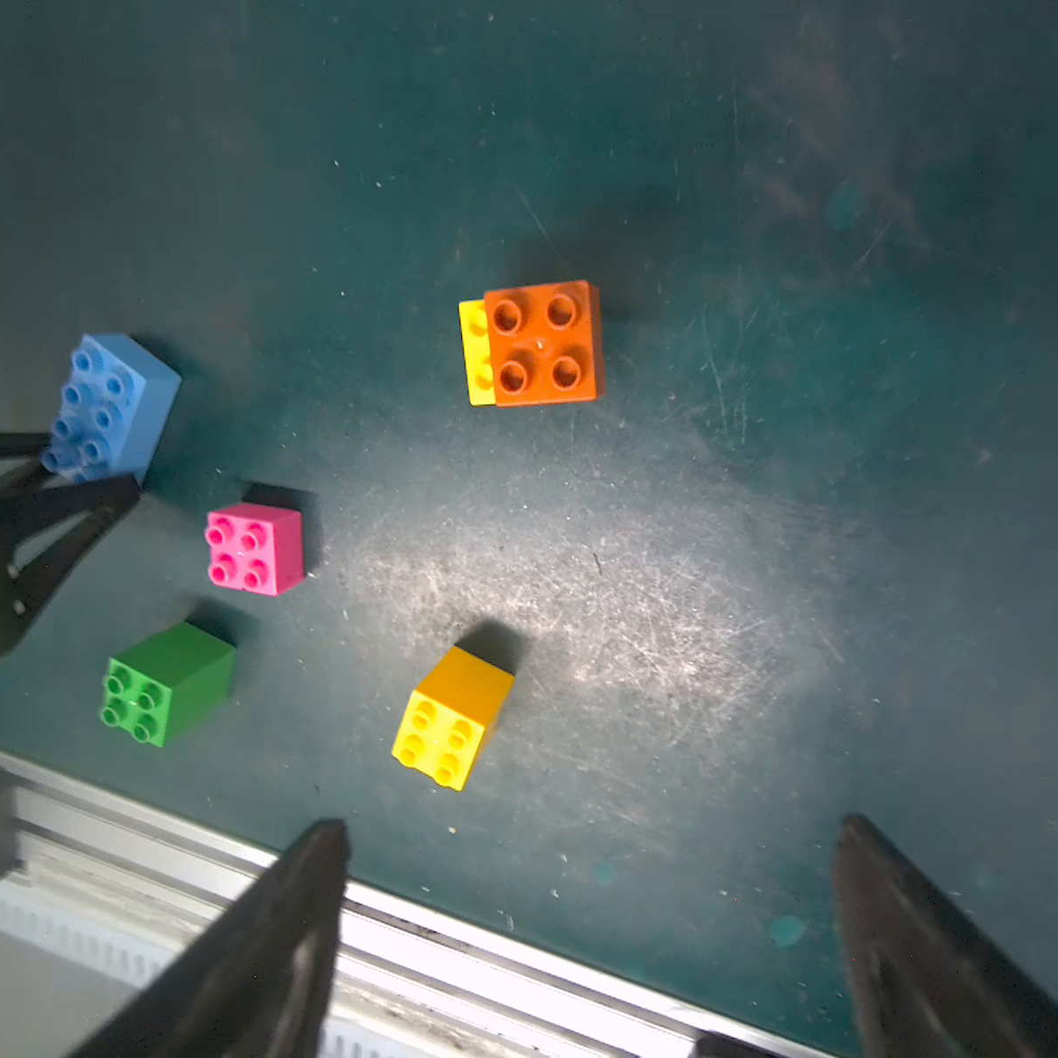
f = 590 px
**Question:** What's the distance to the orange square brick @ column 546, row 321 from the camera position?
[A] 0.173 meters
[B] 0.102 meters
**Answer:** A

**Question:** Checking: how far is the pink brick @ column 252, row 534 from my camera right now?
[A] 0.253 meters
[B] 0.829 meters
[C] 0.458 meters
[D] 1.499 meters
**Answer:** A

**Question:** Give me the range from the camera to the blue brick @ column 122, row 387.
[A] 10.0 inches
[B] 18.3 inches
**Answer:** A

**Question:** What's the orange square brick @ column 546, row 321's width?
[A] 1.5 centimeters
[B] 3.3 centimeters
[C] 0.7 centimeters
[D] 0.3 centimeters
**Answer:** B

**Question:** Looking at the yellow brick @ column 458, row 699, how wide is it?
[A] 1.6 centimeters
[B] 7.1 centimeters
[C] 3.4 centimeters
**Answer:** C

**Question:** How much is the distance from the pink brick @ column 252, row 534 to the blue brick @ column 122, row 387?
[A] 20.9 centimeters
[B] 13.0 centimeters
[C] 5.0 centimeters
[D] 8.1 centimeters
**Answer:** D

